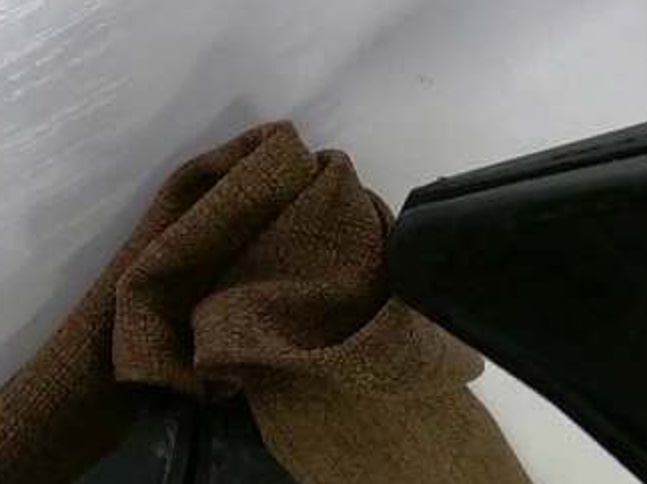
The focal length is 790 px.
Report the depth value at the point at 195,221.
Answer:
128 millimetres
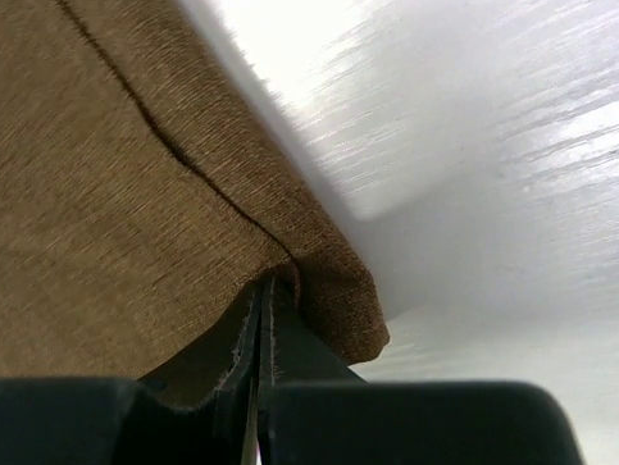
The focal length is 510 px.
Report the depth value at the point at 503,355.
Answer:
143 millimetres
